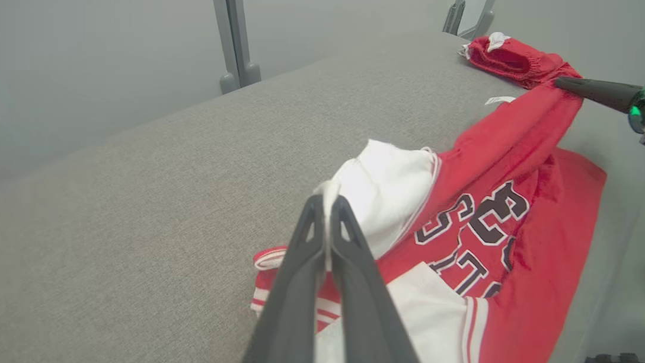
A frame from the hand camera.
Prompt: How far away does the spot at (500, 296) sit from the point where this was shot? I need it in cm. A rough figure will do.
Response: About 22 centimetres

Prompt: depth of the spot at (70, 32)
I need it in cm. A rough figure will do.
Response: About 44 centimetres

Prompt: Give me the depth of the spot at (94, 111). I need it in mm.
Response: About 524 millimetres

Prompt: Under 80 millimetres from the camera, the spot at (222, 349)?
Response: No

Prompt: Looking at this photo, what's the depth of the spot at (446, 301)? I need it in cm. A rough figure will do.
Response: About 21 centimetres

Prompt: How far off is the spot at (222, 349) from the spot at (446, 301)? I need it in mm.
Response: About 163 millimetres

